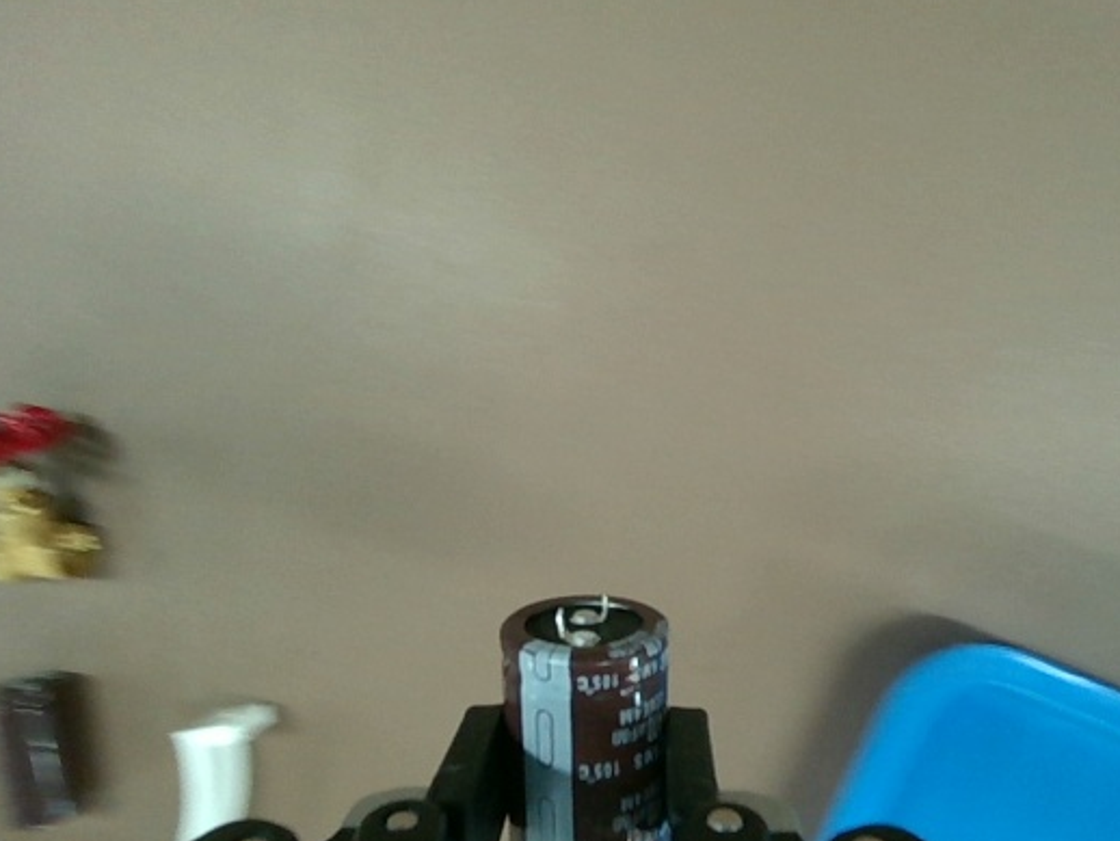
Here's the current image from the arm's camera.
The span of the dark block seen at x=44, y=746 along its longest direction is 0.065 m.
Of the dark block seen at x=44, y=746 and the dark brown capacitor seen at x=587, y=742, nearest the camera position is the dark brown capacitor.
